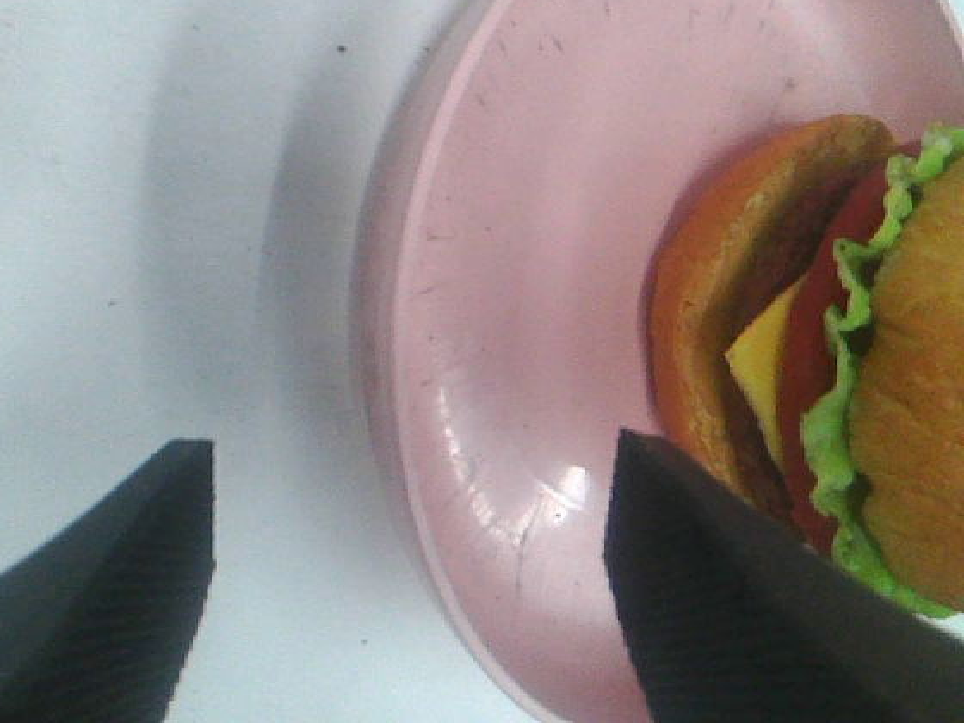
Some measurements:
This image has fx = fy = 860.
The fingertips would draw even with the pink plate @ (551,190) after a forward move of 3.8 inches.
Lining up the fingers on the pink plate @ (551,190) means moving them 1.4 inches to the right and 0.7 inches up.
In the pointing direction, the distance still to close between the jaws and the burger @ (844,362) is 2.0 inches.
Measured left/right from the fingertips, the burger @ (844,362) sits 3.4 inches to the right.
